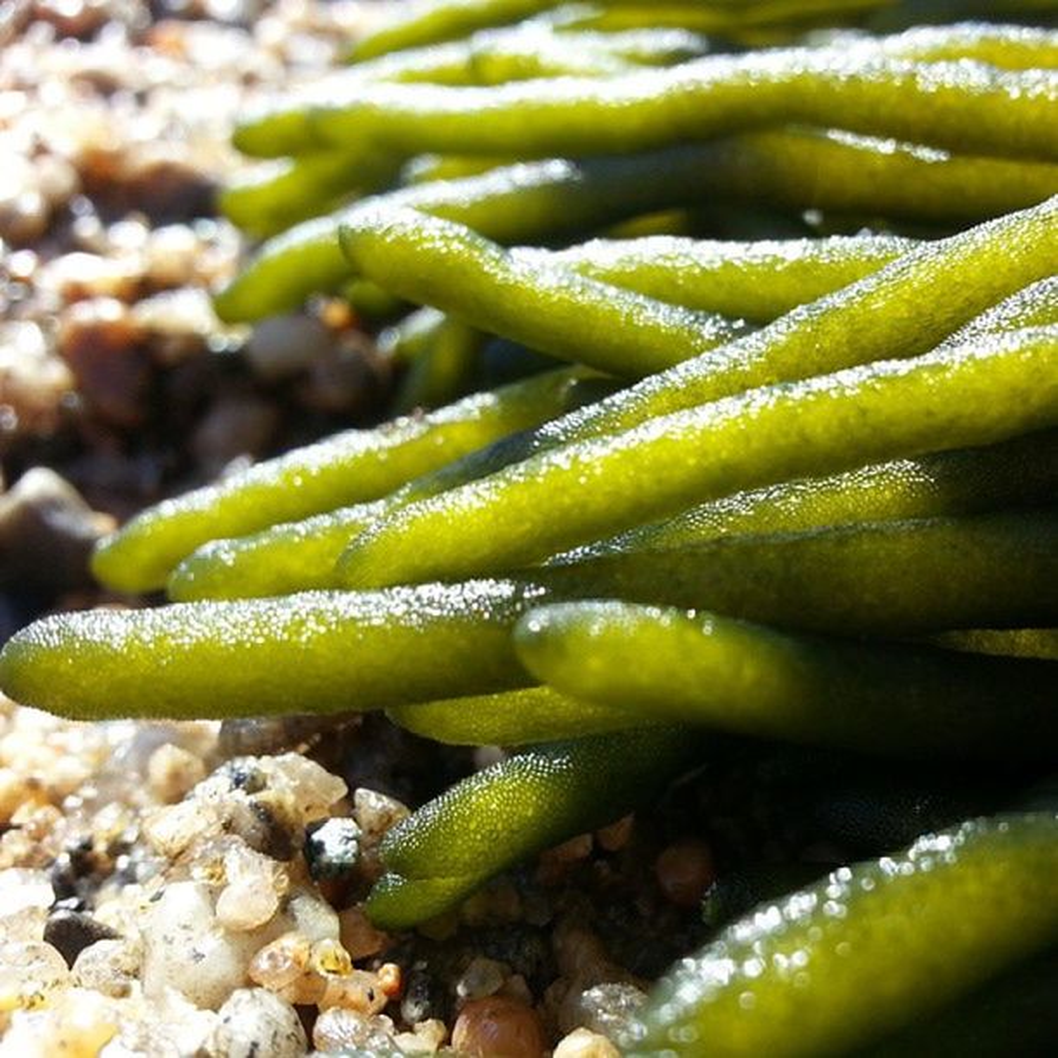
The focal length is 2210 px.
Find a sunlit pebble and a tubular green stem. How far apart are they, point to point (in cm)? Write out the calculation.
Sunlit pebble: at (353, 1032), depth ≈ 8.7 cm
Tubular green stem: at (711, 108), depth ≈ 11.2 cm
Gap in the image plane ≈ 4.4 cm
Depth gap = 11.2 − 8.7 = 2.5 cm
Straight-line distance = √(gap in the image plane² + depth gap²) = √(4.4² + 2.5²) = 5.1 cm
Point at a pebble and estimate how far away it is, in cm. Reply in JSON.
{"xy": [196, 946], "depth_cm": 9.0}
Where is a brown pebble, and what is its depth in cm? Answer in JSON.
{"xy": [108, 360], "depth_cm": 13.4}
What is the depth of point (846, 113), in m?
0.109
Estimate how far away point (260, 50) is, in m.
0.171
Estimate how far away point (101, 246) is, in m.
0.144
